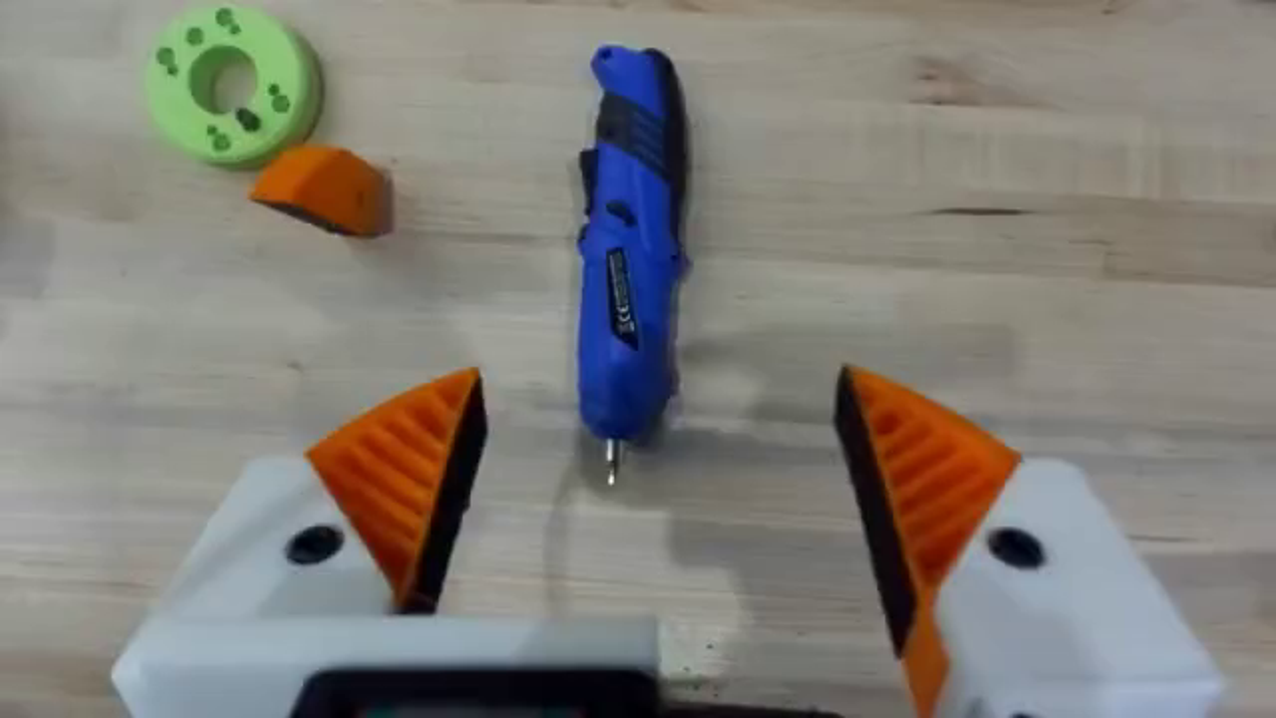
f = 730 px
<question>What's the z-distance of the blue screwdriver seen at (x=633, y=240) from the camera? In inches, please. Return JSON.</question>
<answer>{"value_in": 14.3}</answer>
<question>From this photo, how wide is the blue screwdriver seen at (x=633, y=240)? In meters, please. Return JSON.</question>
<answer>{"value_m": 0.053}</answer>
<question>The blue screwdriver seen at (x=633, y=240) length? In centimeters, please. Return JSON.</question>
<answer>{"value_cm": 20.0}</answer>
